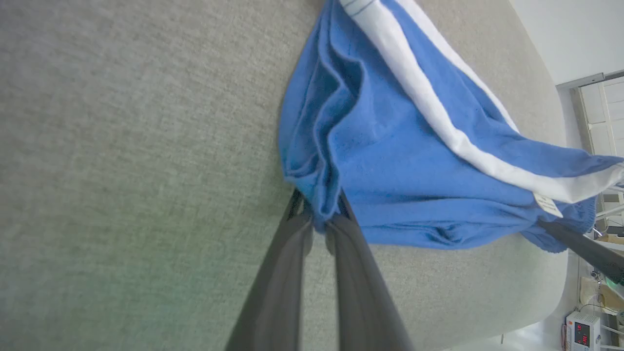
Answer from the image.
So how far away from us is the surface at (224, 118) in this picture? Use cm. 9.6 centimetres.
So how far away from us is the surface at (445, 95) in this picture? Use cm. 16.8 centimetres.
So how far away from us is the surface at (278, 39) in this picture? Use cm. 10.6 centimetres.
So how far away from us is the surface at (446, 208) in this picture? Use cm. 15.3 centimetres.
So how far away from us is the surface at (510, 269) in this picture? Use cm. 23.8 centimetres.
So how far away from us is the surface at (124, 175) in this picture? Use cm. 8.1 centimetres.
